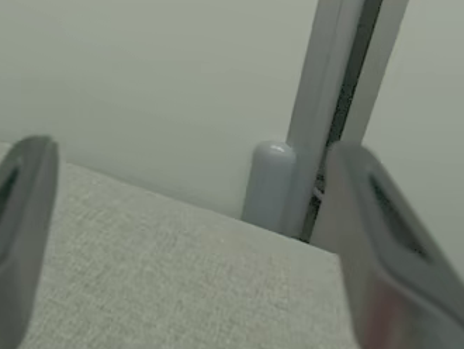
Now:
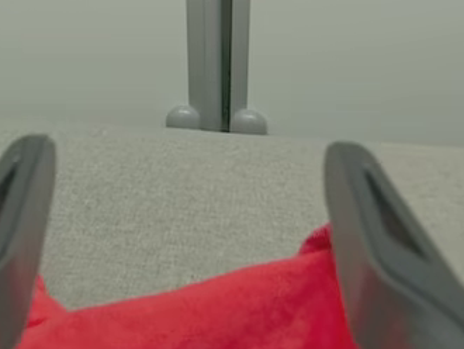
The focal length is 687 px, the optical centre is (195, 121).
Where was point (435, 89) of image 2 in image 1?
out of view
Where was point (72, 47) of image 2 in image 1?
[162, 44]
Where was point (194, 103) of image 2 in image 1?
[292, 141]
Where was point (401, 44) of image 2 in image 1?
out of view
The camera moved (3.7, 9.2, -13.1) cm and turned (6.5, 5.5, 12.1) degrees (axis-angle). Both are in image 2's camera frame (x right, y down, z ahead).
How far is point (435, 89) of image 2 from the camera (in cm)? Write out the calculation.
Match in image 1: out of view, so can't triangulate
Depth ≈ 67.3 cm
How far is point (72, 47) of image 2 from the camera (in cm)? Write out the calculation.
Match in image 1: (162, 44)
Lens distortion: small
Corrected for the turn = (162, 44) rotated by (-6.5, -5.5, -12.1) degrees = (89, 137)
Parallax in y = 137 - 47 = 90 px
Pixels from centre = 137 - 121 = 16 px
Depth = (focal length · move down - pixels from centre · move ahead) / parallax = (687 · 9.2 - 16 · (-13.1)) / 90 = (6320.4 - (-209.6)) / 90 = 6530 / 90 = 72.6 cm
